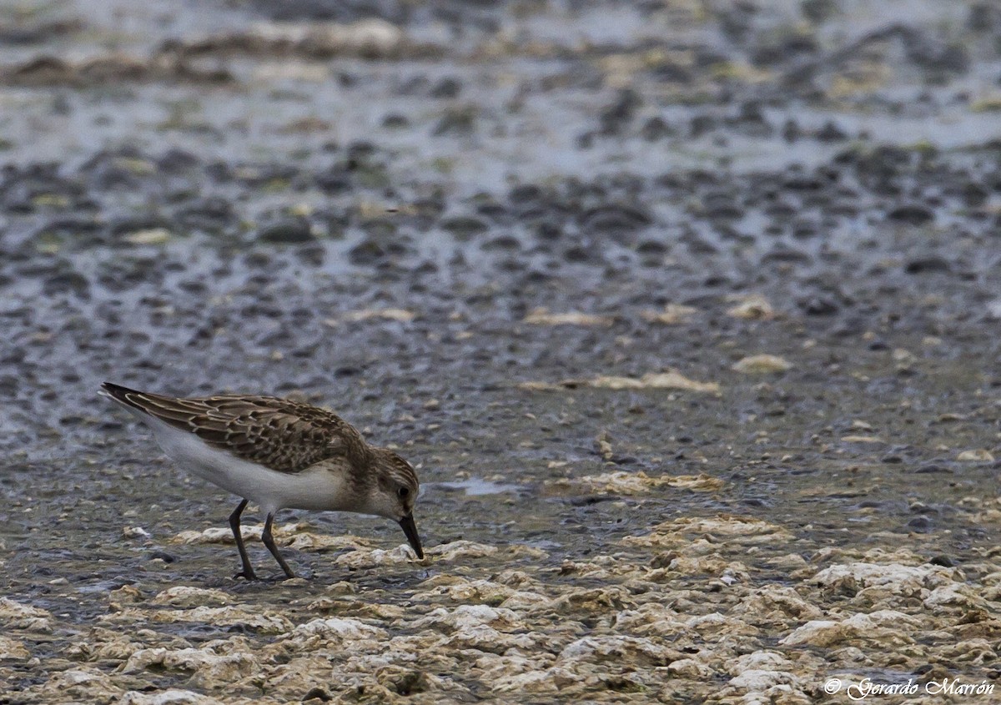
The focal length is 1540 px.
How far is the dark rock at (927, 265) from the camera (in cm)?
1289.1
